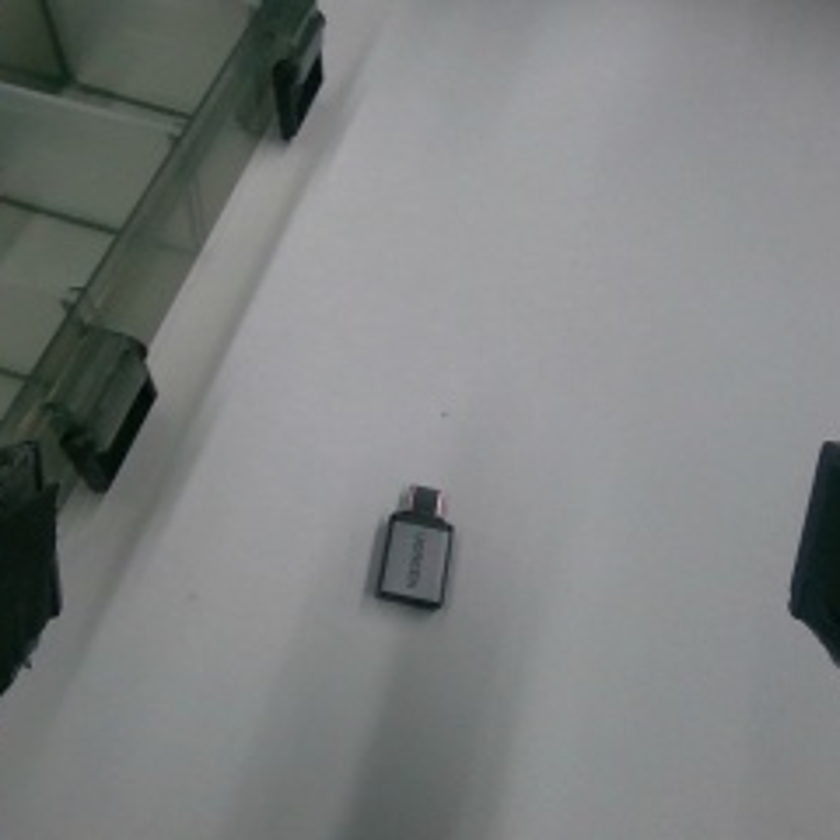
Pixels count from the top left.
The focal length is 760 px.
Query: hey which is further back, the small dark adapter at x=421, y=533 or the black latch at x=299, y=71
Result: That's the black latch.
